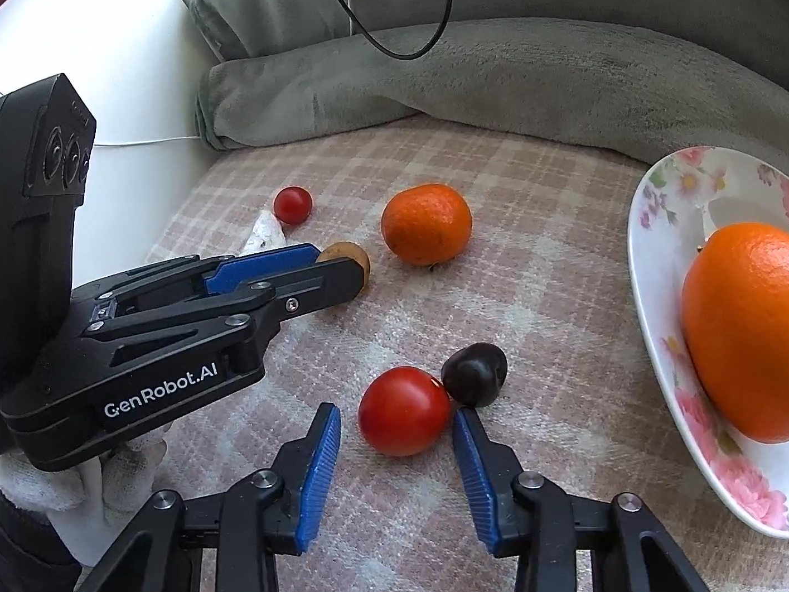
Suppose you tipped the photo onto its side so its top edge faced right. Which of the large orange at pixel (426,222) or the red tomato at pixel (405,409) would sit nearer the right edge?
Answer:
The large orange.
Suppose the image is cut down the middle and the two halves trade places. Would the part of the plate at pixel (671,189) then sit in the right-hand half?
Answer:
No.
